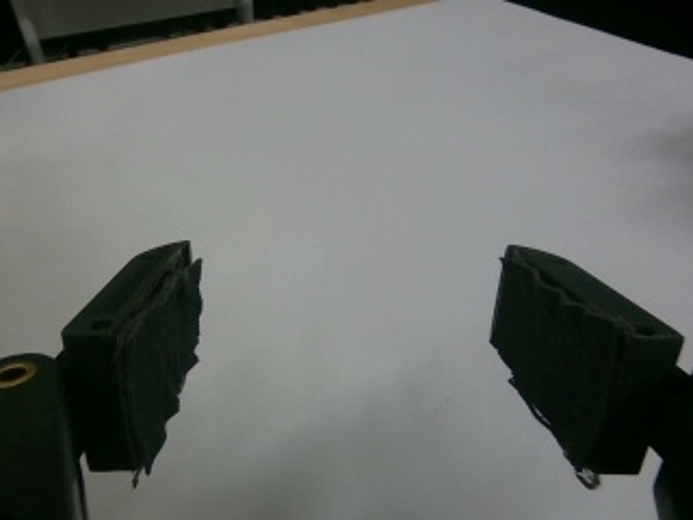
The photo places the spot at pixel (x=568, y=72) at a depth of 44.5 centimeters.
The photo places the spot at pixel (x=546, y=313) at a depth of 8.6 centimeters.
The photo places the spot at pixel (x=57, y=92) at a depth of 36.2 centimeters.
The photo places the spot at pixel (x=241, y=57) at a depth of 43.1 centimeters.
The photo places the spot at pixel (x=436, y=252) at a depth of 25.6 centimeters.
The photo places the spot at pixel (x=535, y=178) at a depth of 31.4 centimeters.
